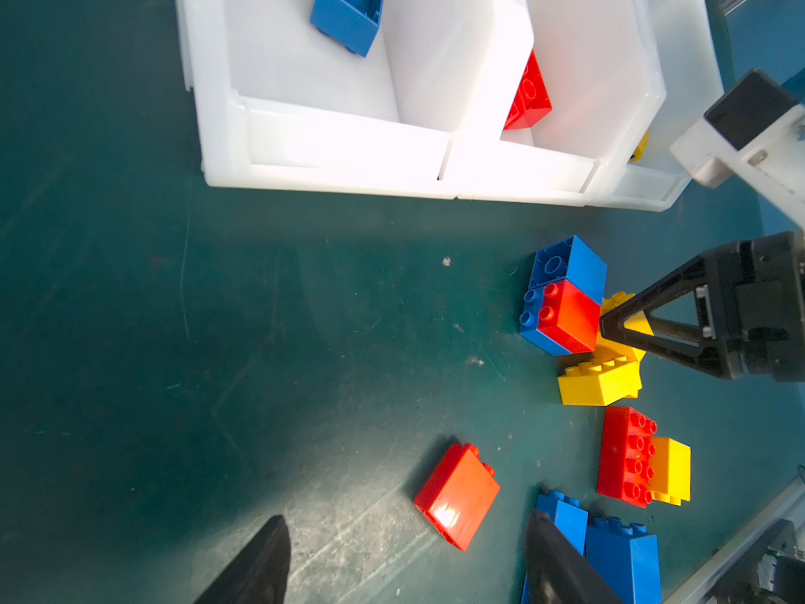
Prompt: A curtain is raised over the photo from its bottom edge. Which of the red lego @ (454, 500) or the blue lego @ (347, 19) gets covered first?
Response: The red lego

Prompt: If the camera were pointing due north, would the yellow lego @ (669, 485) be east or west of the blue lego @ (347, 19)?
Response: East

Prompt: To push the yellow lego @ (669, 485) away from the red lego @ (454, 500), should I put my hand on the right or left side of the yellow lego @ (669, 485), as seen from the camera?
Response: Left

